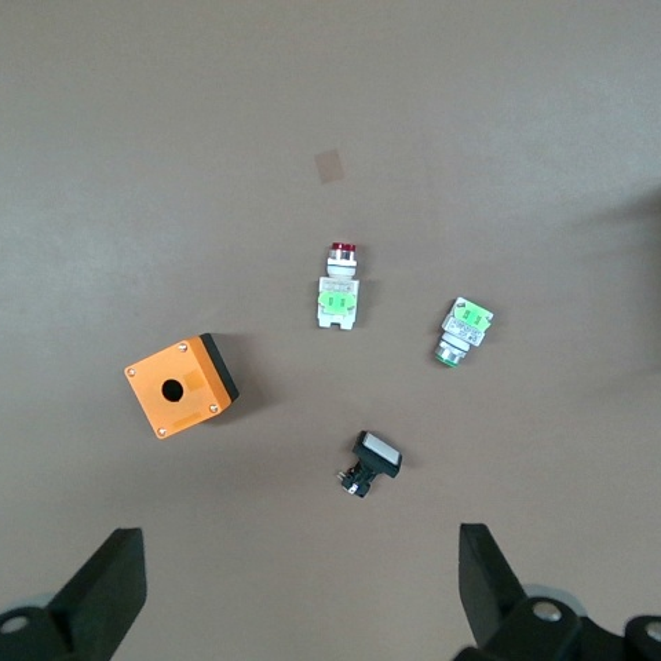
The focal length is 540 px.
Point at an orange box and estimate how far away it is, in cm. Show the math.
Location: (183, 384)
Opposite edges: (140, 406), (225, 365)
Span in pixels = √((225 − 140)² + (406 − 365)²) = 94 px
Physical span ≈ 9.0 cm
Depth = focal length × physical span / span in pixels = 540 × 9.0 / 94 = 51.7 cm
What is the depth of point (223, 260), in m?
0.55
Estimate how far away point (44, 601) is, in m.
0.62
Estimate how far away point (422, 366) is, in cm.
54.4
